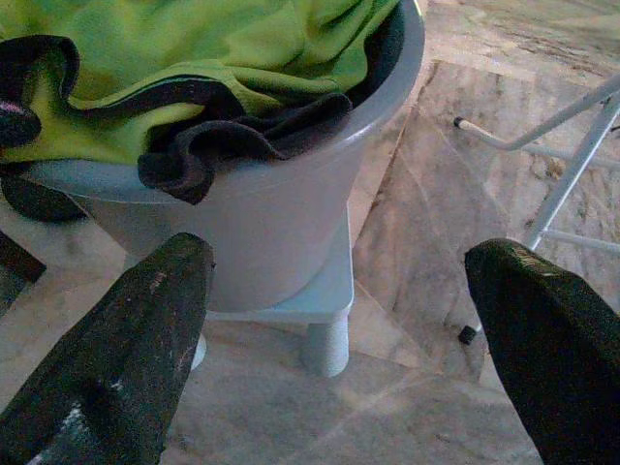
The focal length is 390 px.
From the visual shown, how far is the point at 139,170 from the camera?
0.160m

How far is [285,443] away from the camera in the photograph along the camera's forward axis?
0.637 metres

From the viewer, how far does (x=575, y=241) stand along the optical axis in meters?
0.720

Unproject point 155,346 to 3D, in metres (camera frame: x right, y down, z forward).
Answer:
(-0.027, 0.021, 0.068)

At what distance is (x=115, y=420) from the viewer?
0.059m

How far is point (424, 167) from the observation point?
952 millimetres

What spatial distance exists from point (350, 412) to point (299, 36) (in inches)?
24.03

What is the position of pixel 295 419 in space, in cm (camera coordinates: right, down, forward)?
(-2.4, 32.2, 65.5)

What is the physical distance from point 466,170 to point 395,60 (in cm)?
78.7

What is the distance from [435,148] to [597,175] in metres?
0.395

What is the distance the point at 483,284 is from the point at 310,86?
192 millimetres

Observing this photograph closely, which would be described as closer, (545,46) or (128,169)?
(128,169)

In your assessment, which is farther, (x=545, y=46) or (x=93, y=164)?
(x=545, y=46)

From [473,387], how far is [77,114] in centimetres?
73.3

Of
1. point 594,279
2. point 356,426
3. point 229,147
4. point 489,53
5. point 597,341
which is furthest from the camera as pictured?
point 489,53

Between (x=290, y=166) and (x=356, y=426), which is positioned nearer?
(x=290, y=166)

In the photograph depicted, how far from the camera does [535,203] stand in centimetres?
91.0

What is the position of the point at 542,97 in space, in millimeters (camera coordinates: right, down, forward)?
(656, -368, 1103)

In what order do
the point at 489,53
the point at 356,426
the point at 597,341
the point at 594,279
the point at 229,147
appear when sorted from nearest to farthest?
1. the point at 597,341
2. the point at 229,147
3. the point at 356,426
4. the point at 594,279
5. the point at 489,53

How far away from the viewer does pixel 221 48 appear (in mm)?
216

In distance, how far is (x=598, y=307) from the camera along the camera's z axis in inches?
2.62

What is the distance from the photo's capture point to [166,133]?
19.3cm

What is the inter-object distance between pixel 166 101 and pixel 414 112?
956mm
